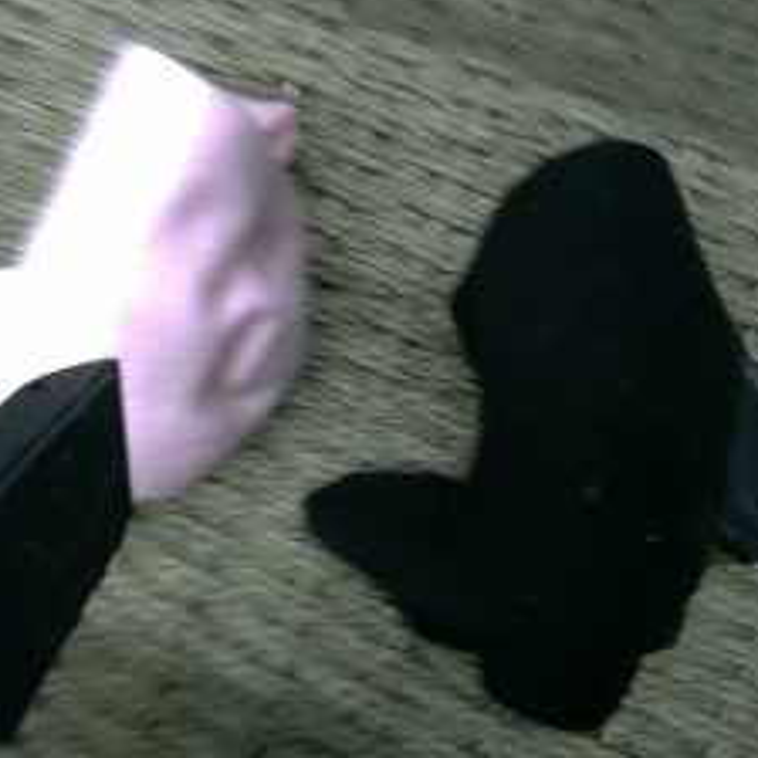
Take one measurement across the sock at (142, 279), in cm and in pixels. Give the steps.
Physical size ~ 6.0 cm
Edge pixels: (28, 233), (304, 345)
Size in pixels = sqrt((304 - 28)**2 + (345 - 233)**2) = 298 px
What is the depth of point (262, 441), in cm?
18.4
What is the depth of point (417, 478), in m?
0.18
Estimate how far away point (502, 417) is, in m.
0.16
